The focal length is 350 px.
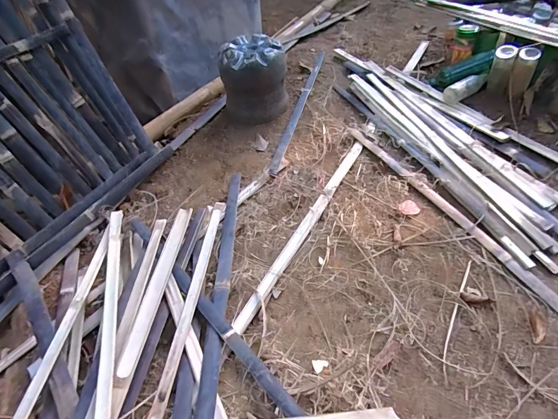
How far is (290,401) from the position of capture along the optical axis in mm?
649

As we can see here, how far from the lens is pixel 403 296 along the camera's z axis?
80.2 cm

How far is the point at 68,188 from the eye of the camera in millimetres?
1060

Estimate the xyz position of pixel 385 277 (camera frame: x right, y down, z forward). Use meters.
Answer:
(0.252, 0.160, 0.839)

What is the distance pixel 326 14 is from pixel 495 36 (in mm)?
1037

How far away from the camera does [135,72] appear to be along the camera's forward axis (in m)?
1.472

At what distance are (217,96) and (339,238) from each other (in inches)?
35.94

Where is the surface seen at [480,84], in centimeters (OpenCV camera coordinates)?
(70.1, -43.4, 123.5)

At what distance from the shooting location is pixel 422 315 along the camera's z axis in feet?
2.533

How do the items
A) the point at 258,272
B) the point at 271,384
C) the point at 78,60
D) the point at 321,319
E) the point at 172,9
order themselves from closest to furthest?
the point at 271,384
the point at 321,319
the point at 258,272
the point at 78,60
the point at 172,9

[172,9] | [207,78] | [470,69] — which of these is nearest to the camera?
[470,69]

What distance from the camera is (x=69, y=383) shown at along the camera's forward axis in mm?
718

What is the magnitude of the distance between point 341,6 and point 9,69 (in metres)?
1.837

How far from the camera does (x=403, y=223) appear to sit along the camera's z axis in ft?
3.124

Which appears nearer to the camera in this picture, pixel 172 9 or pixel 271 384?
pixel 271 384

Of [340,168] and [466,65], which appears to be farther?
[466,65]

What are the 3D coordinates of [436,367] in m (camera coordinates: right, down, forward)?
(0.312, 0.313, 0.702)

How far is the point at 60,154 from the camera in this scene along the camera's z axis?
109.3cm

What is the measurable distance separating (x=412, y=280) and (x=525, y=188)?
1.455 ft

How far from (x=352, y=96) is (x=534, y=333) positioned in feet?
3.231

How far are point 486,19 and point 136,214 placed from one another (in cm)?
139.8

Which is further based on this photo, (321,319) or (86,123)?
(86,123)

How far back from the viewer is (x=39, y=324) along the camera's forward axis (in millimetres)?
805
